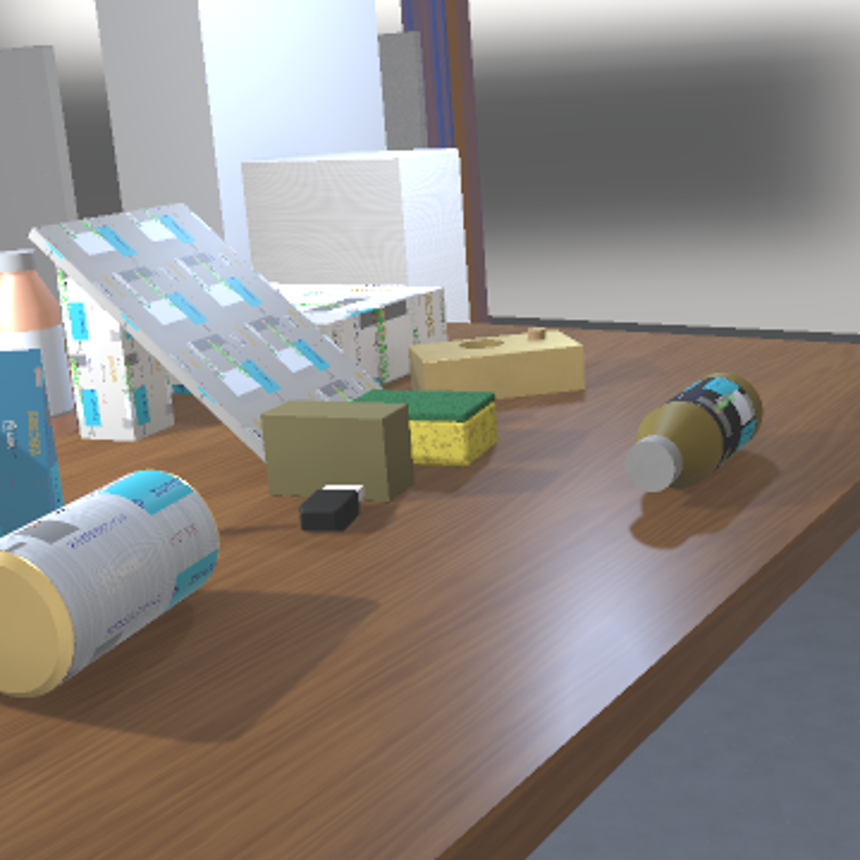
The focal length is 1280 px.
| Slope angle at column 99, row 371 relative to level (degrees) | 90 |
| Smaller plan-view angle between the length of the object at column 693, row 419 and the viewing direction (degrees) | 32 |
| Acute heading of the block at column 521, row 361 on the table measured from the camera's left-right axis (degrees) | 10 |
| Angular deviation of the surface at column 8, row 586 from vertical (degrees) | 0 |
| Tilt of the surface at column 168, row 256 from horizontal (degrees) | 42 |
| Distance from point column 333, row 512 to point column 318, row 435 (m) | 0.075 |
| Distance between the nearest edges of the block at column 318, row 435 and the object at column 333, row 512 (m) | 0.010 |
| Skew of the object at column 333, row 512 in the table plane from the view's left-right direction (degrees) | 76 |
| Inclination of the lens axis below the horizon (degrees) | 15 |
